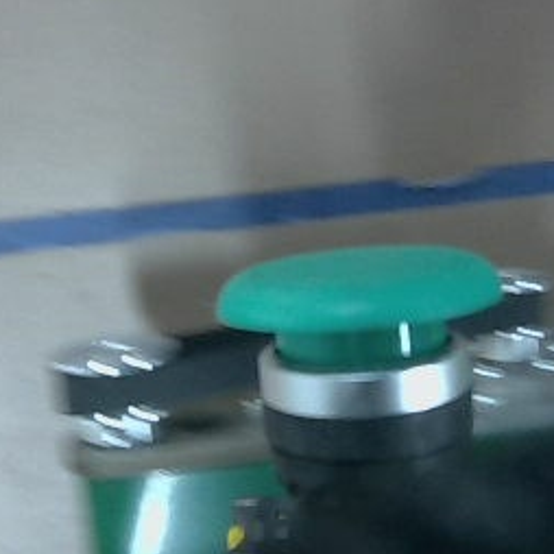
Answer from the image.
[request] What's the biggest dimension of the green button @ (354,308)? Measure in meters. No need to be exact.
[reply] 0.05
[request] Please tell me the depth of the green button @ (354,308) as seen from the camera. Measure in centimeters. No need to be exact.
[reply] 19
